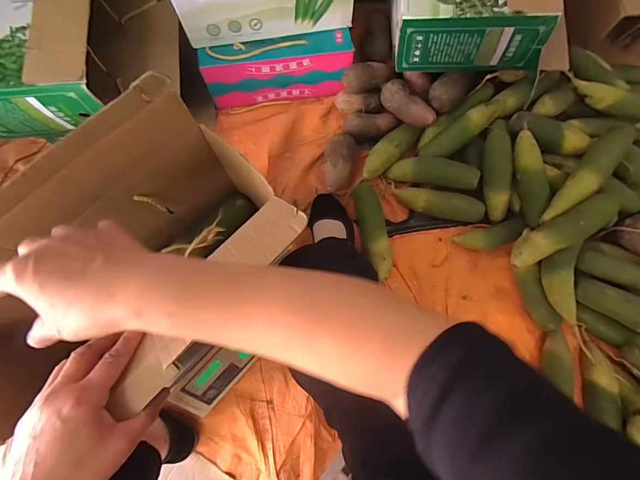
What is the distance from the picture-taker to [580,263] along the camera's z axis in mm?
688

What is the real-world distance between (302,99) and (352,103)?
0.454 feet

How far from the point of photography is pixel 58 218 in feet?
1.174

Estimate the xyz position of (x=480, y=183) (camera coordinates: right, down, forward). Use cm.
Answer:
(36.2, -12.9, 74.1)

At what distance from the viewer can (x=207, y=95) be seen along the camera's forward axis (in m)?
0.818

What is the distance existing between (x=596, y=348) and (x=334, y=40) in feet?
2.767

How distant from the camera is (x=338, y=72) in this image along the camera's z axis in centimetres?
75.6

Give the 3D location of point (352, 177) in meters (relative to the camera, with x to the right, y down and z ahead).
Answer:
(0.080, -0.151, 0.798)

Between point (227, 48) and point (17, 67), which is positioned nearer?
point (17, 67)

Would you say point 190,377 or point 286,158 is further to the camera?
point 286,158

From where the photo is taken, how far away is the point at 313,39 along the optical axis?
73.7cm

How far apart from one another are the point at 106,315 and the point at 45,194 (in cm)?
20.0

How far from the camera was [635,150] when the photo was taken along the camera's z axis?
0.651 meters

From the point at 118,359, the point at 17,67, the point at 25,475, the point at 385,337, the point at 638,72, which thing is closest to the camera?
the point at 385,337

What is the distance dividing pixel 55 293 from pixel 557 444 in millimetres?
276

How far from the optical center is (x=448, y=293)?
732mm

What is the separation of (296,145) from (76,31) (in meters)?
0.440

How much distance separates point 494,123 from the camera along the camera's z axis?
73.2cm

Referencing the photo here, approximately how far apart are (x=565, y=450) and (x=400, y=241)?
62.7 centimetres

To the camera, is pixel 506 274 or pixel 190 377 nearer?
pixel 190 377

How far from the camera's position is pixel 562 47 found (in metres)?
0.686

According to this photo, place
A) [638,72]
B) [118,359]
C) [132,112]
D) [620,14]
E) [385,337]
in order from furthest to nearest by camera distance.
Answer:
[638,72] → [620,14] → [132,112] → [118,359] → [385,337]

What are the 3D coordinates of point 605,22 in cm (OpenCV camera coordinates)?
(65.9, -50.2, 74.8)
